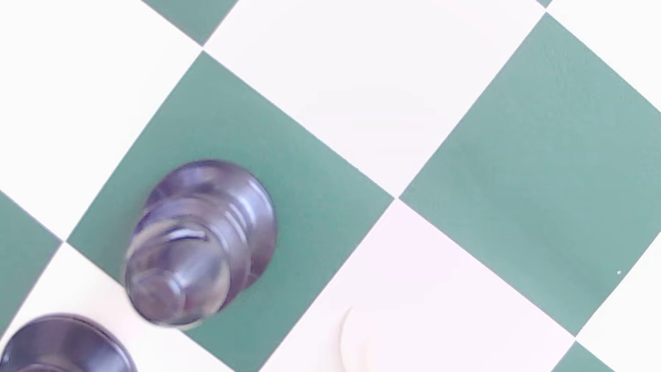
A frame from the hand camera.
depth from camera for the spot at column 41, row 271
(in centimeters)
Around 13.8 centimeters
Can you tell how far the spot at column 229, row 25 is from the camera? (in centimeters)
Around 13.3 centimeters
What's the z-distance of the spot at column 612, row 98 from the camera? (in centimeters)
Around 13.6 centimeters
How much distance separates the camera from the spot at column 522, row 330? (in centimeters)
Around 14.0 centimeters
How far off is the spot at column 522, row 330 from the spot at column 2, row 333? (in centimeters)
Around 8.4 centimeters
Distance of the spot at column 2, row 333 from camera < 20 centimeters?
Yep
